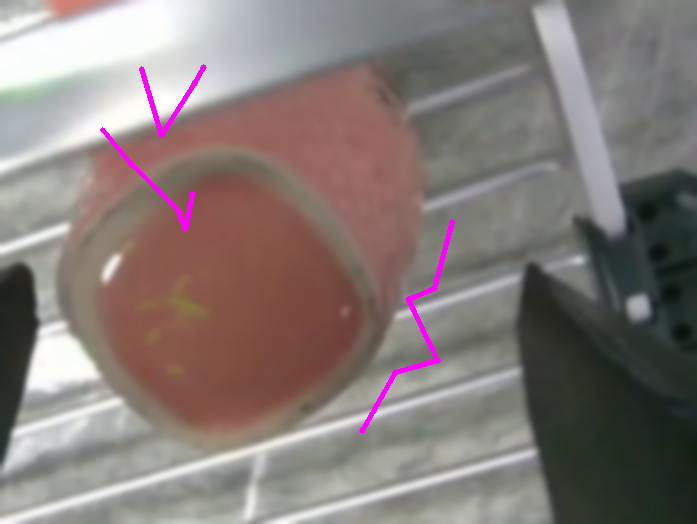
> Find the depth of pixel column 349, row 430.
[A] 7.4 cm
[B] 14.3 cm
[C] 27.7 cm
[C]
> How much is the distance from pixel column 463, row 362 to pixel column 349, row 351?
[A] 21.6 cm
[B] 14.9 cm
[B]
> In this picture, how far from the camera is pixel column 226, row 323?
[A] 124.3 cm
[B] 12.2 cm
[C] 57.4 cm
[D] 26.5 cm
[B]
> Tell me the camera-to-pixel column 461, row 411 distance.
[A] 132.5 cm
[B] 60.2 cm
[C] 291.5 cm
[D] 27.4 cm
[D]
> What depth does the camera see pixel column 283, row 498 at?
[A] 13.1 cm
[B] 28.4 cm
[B]
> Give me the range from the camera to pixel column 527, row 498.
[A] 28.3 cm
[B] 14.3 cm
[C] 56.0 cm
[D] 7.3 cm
[A]
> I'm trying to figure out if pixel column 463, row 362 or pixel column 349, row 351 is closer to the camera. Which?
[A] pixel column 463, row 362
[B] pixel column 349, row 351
[B]
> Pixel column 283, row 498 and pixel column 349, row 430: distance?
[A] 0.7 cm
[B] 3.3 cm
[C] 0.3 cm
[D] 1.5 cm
[B]
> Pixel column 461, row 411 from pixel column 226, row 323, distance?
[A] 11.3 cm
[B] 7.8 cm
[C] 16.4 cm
[C]
